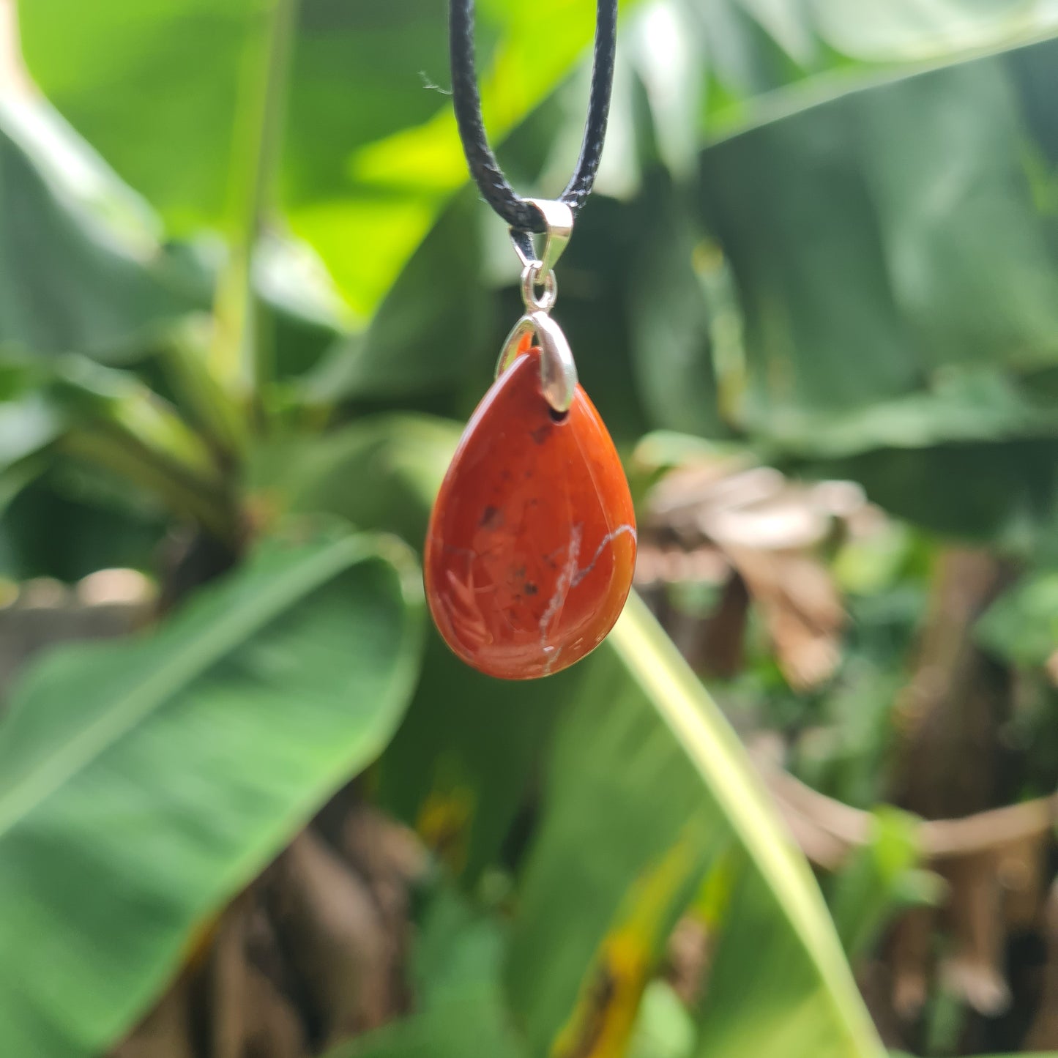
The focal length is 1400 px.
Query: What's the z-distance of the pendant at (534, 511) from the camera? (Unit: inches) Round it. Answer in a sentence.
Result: From the viewpoint of this photo, the pendant at (534, 511) is 4 inches away.
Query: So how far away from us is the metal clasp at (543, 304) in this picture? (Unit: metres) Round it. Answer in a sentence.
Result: The metal clasp at (543, 304) sits 0.11 metres from the camera.
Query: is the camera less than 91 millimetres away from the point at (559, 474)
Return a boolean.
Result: false
